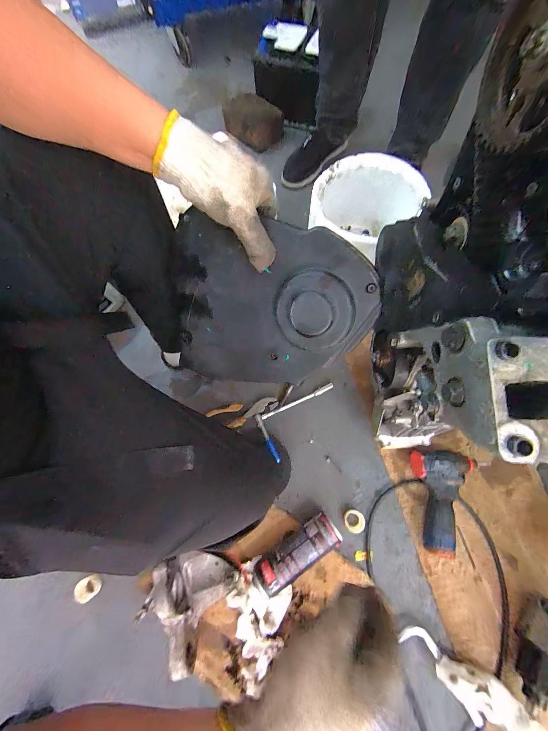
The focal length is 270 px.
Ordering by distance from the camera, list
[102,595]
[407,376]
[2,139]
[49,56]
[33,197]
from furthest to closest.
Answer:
[102,595] > [407,376] > [33,197] > [2,139] > [49,56]

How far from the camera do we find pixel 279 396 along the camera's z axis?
659 mm

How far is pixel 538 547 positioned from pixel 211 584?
2.209 ft

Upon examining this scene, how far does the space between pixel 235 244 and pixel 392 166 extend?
548mm

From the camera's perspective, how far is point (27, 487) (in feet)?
0.971

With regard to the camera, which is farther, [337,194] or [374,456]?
[337,194]

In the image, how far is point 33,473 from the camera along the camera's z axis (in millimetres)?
302

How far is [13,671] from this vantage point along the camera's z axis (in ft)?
1.554

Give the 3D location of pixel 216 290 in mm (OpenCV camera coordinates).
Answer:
(-76, -100, 356)

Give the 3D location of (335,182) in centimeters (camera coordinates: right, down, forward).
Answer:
(15.1, -45.1, 66.1)

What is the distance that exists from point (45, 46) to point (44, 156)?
0.319 feet

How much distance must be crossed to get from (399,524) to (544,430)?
49.8 cm

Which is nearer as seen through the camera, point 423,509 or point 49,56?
point 49,56

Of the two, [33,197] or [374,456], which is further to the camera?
[374,456]

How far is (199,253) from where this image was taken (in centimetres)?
34.0

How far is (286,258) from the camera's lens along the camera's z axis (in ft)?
1.011

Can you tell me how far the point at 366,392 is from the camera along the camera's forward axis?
67.6 centimetres

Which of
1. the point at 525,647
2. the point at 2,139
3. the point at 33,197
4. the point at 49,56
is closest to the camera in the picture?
the point at 49,56

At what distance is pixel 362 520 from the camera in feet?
1.909

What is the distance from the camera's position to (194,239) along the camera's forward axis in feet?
1.106

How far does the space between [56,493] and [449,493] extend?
26.46 inches

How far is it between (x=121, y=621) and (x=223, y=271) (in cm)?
75.2

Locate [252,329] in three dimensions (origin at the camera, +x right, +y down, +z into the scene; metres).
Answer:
(-0.029, -0.049, 0.357)
